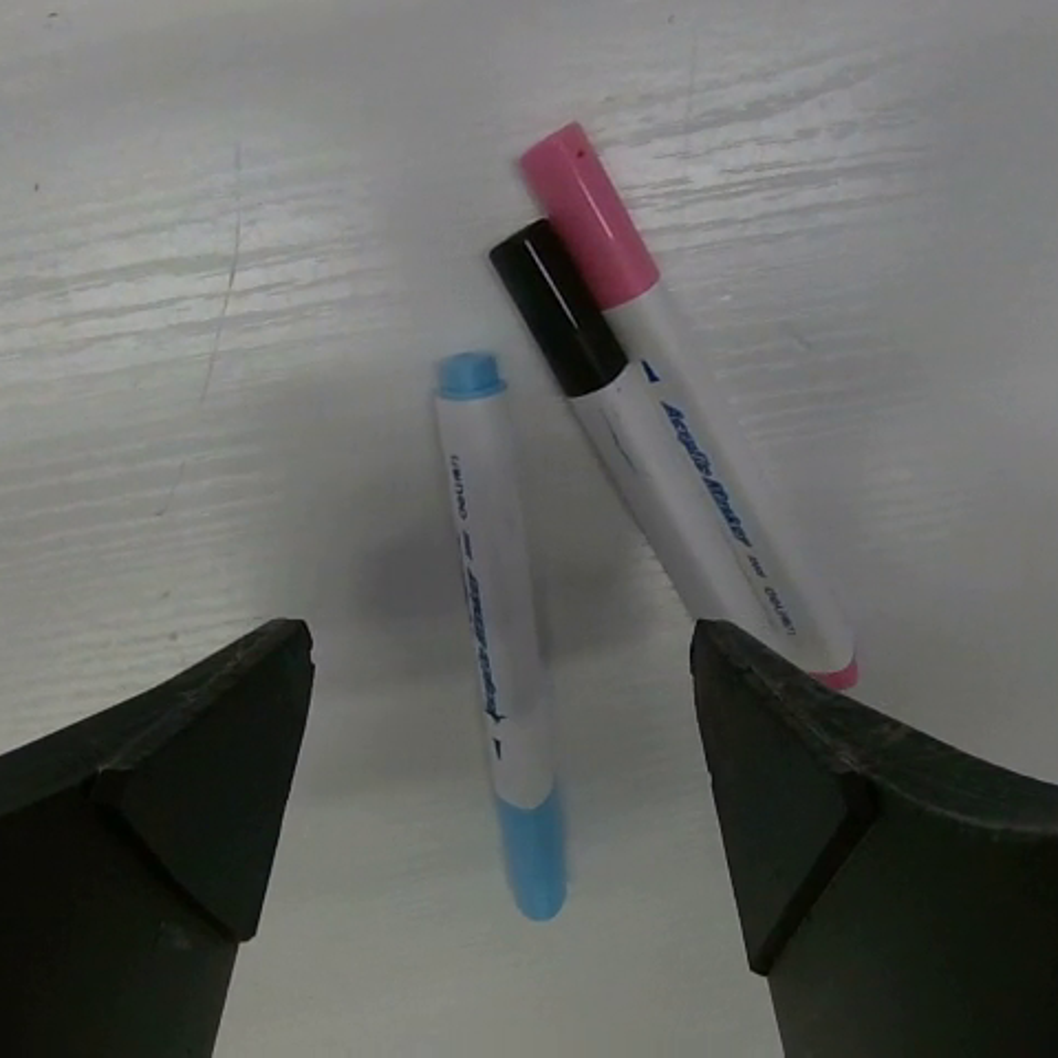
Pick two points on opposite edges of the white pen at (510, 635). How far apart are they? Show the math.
Real size ≈ 1.3 cm
Edge pixels: (473, 641), (536, 632)
Size in the image = sqrt((536 - 473)^2 + (641 - 632)^2) = 64 px
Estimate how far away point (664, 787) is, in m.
0.193
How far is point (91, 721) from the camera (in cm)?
9.9
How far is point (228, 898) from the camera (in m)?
0.113
